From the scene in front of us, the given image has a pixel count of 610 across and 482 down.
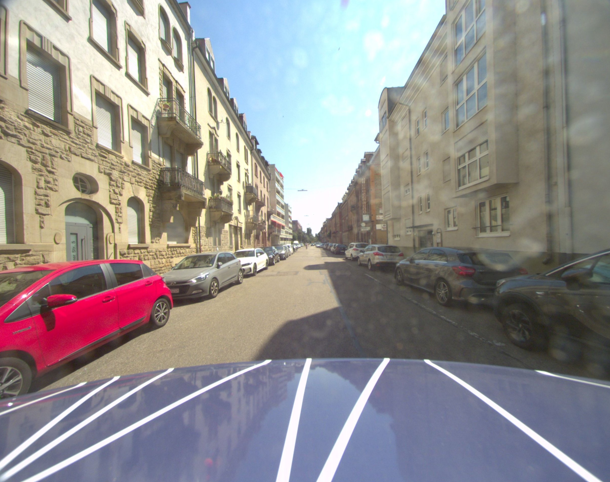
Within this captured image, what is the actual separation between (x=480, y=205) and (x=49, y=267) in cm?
1570

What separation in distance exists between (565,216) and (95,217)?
15.2m

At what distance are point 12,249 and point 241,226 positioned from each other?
1984cm

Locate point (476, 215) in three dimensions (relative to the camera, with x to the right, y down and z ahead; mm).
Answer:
(7870, -1166, 10420)

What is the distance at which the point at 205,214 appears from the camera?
16756 mm

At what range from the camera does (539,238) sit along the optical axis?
293 inches

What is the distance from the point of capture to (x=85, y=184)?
807cm

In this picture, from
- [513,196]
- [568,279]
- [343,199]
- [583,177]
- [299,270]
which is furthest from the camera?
[343,199]

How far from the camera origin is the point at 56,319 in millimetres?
2773

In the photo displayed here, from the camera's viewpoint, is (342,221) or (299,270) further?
(342,221)

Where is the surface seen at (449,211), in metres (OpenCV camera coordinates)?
(8.02, -1.63, 12.60)

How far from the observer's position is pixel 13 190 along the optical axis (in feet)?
19.6

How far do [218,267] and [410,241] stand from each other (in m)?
15.2

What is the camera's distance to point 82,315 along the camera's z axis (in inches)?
126

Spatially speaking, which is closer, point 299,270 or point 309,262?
point 299,270

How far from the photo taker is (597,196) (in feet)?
19.2

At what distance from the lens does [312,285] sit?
9.08 m

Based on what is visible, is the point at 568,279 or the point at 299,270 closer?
the point at 568,279

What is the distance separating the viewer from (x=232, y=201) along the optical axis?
65.7ft

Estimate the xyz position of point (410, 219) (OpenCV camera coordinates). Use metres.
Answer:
(8.30, -1.72, 17.91)

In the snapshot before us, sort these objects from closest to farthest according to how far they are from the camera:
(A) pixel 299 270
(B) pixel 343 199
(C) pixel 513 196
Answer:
(C) pixel 513 196 → (A) pixel 299 270 → (B) pixel 343 199

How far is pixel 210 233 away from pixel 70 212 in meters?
9.92

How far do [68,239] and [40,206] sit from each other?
1426mm
